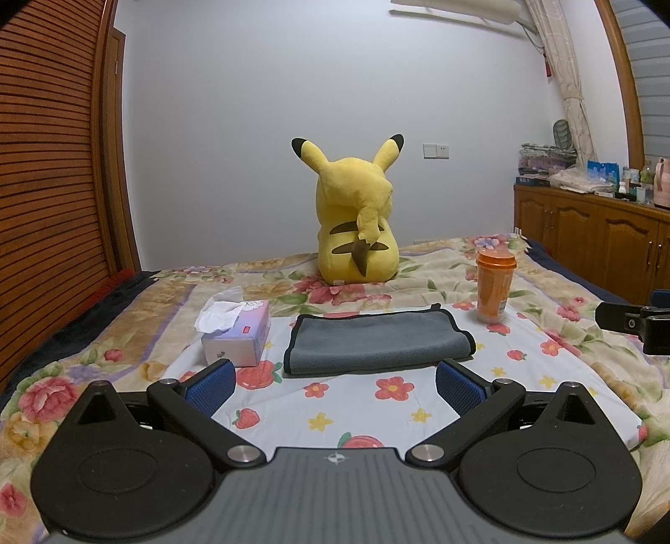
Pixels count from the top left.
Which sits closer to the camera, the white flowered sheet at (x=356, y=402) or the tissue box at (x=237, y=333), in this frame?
Measured from the camera, the closer of the white flowered sheet at (x=356, y=402) and the tissue box at (x=237, y=333) is the white flowered sheet.
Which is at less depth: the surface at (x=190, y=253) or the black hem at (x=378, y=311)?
Comparing the surface at (x=190, y=253) and the black hem at (x=378, y=311), the smaller distance from the camera belongs to the black hem at (x=378, y=311).
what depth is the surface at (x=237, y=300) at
The surface at (x=237, y=300) lies at roughly 23 in from the camera.
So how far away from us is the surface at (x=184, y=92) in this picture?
In camera coordinates, the surface at (x=184, y=92) has a depth of 58 in.
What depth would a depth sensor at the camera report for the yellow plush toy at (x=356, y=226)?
Along the camera's viewing axis, the yellow plush toy at (x=356, y=226) is 33 in out.
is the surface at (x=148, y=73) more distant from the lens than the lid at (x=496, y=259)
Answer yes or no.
Yes
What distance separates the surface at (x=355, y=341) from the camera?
Relative to the camera, the surface at (x=355, y=341) sits at a depth of 21 in.
